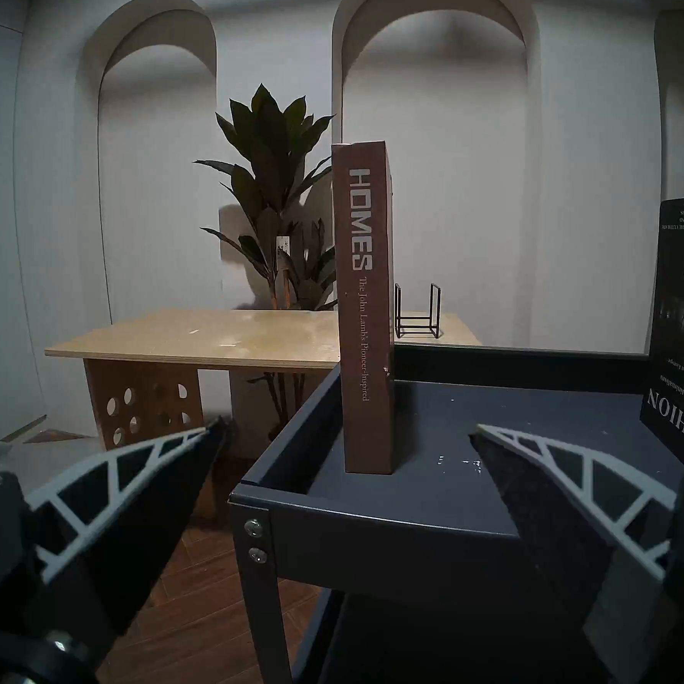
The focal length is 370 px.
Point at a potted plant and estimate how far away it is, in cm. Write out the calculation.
Position in the image: (274, 139)
Endpoints: (262, 85), (266, 281)
Apparent size = √((266 − 262)² + (281 − 85)²) = 196 px
Physical size ≈ 68.6 cm
Depth = focal length × physical size / apparent size = 370 × 68.6 / 196 = 129.5 cm
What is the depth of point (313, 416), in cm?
32.3
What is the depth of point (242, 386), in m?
1.671
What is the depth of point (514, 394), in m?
0.479
